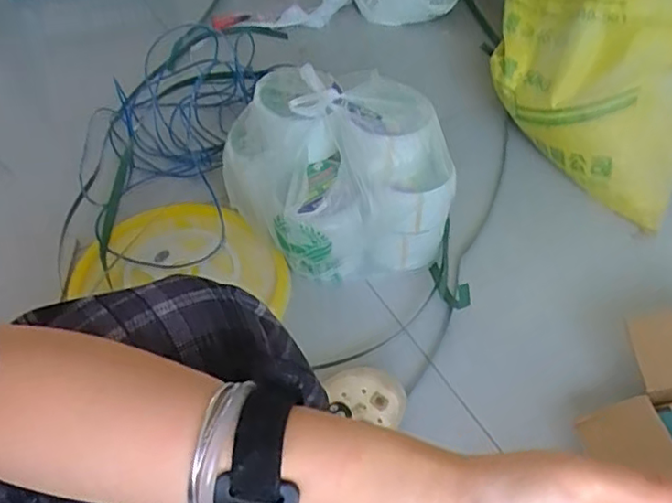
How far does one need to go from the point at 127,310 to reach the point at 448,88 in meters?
1.60

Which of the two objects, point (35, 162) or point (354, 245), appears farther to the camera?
point (35, 162)

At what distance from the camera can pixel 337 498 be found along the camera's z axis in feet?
0.82

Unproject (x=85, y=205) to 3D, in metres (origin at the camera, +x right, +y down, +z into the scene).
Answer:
(-0.430, -0.079, 1.044)

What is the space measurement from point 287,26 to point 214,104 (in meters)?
0.47

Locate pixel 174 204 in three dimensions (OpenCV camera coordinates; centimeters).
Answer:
(-29.3, -8.5, 110.1)

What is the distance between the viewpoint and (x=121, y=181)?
116.8 centimetres

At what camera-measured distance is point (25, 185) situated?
119.8 cm

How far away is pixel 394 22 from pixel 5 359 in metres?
1.61

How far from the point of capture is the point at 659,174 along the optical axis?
3.563 ft

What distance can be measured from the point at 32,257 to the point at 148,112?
0.41 m

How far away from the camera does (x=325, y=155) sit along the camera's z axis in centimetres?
92.9

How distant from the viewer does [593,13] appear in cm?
107.7

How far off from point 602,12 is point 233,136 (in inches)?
27.12

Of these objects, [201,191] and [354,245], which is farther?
[201,191]

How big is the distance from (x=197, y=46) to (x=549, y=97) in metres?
0.92

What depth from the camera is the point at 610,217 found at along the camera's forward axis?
1.12m

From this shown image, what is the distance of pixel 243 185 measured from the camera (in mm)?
995

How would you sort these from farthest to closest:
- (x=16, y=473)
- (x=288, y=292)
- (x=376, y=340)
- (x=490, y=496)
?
(x=288, y=292), (x=376, y=340), (x=16, y=473), (x=490, y=496)

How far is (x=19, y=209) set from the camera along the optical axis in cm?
123.4

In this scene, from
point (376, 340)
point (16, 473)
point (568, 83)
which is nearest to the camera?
point (16, 473)

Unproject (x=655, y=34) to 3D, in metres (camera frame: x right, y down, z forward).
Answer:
(0.538, -0.366, 1.022)

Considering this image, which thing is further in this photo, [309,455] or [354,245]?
[354,245]
